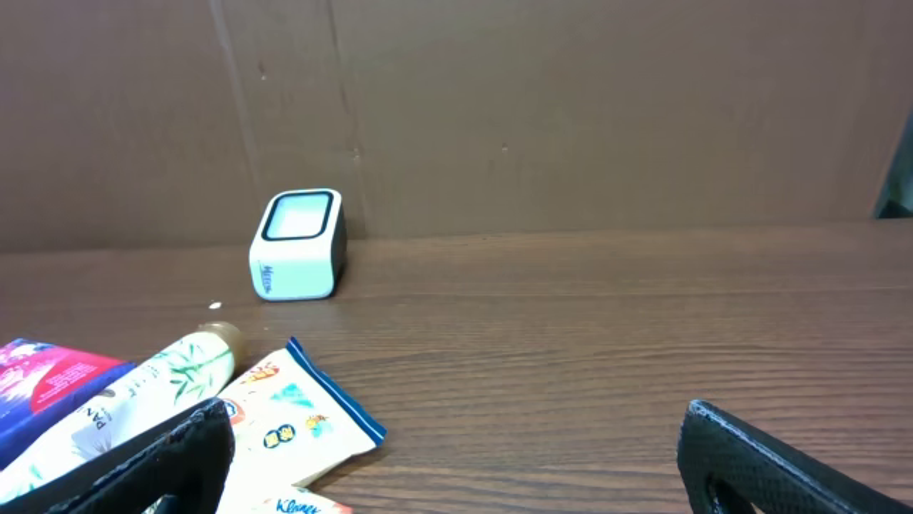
- What's the left-right, up-down, front-back correction to get the jaws on the orange-and-white Kleenex tissue pack @ (303, 427) (inches)? Use signs: + is right and down and forward.
= (-3.8, 6.0, 5.9)
